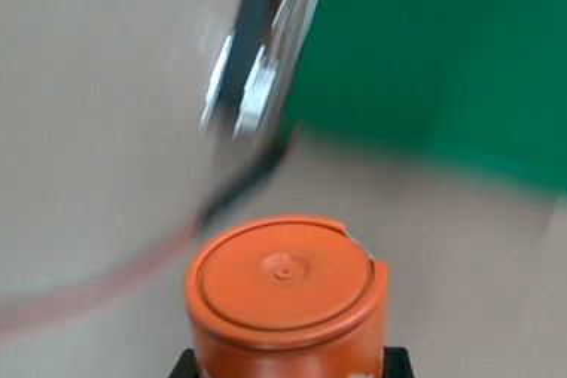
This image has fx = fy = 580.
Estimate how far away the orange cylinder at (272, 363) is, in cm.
13.0
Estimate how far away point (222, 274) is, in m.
0.13
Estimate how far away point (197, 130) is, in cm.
27.9
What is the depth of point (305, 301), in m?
0.12
